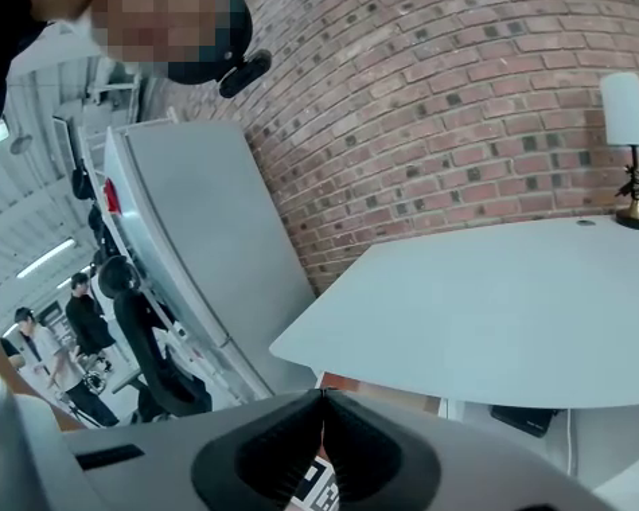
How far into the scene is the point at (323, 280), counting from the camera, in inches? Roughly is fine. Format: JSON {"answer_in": 43}
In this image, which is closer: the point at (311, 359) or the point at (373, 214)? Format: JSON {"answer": "point at (311, 359)"}
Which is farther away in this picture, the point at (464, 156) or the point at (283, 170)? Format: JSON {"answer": "point at (283, 170)"}
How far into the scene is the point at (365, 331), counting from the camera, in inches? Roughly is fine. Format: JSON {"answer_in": 17}
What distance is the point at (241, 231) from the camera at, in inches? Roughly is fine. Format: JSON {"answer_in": 32}
